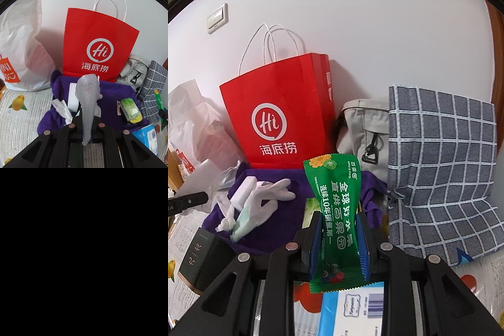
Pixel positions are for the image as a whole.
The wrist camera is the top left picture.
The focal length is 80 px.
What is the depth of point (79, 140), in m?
0.061
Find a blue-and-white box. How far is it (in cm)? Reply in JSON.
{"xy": [146, 134], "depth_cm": 17.3}
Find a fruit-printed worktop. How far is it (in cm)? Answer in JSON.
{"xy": [22, 116], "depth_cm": 18.5}
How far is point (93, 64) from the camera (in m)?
0.257
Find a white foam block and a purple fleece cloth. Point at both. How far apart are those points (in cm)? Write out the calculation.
White foam block: at (73, 98), depth ≈ 21.6 cm
Purple fleece cloth: at (113, 93), depth ≈ 32.4 cm
Offset in the image plane ≈ 15.1 cm
Depth offset = 32.4 − 21.6 = 10.8 cm
Total distance = √(offset in the image plane² + depth offset²) = √(15.1² + 10.8²) = 18.6 cm
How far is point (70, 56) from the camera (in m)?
0.233
